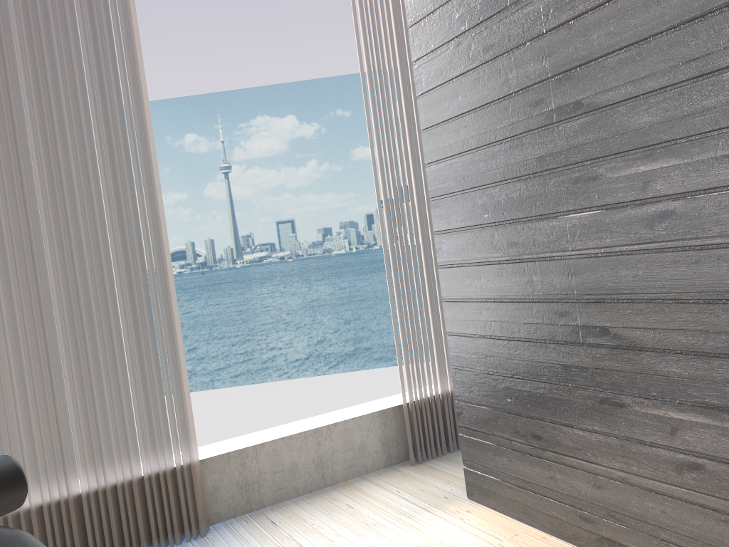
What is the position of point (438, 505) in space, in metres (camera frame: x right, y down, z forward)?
(0.28, 0.87, 2.36)

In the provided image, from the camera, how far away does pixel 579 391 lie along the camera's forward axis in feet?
6.03

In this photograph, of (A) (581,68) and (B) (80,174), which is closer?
(A) (581,68)

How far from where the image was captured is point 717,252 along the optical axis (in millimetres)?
1427

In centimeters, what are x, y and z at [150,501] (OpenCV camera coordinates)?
(-77, 82, 226)

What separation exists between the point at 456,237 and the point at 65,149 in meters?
1.40

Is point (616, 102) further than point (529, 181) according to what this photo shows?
No

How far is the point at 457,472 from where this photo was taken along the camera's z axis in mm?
2669

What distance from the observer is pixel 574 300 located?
71.4 inches

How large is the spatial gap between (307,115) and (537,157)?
3061 centimetres

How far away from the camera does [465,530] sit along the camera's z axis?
2.12m

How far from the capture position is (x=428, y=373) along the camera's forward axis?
2878 mm

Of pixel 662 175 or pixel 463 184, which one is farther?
pixel 463 184

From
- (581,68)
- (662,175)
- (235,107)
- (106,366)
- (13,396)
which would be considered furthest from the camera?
(235,107)

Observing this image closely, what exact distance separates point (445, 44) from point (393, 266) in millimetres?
1007

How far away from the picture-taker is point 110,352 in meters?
2.24

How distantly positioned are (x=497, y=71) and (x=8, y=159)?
1628 millimetres

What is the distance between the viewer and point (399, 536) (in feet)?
7.04

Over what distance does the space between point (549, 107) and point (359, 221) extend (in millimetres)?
29794

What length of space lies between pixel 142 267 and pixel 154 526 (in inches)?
36.7

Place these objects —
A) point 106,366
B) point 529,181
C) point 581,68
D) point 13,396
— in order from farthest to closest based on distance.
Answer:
point 106,366, point 13,396, point 529,181, point 581,68

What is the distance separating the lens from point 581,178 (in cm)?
173

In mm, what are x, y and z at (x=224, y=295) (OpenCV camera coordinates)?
(-7020, 1125, 31681)
